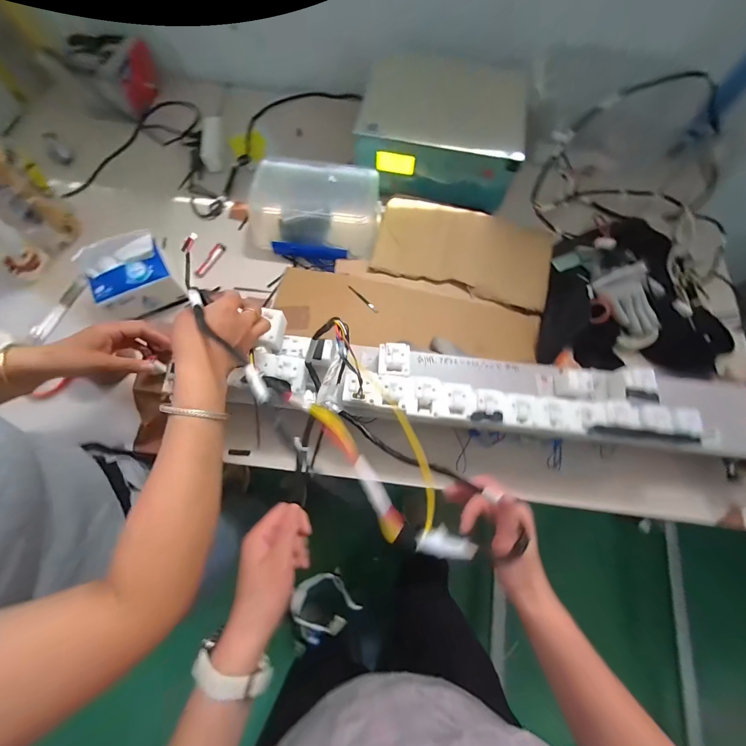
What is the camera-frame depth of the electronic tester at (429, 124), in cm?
68.0
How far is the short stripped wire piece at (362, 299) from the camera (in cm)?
61.7
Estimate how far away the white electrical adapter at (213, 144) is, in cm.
71.3
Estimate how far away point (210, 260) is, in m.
0.638
